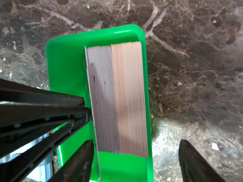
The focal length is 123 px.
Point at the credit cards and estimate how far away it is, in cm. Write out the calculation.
Pixel: (116, 96)
Edge pixels: (112, 44), (121, 153)
Apparent span = √((121 − 112)² + (153 − 44)²) = 109 px
Real span ≈ 8.4 cm
Distance = focal length × real span / apparent span = 123 × 8.4 / 109 = 9.5 cm
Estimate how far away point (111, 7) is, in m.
0.14
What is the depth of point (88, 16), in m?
0.14
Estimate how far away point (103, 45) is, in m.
0.11
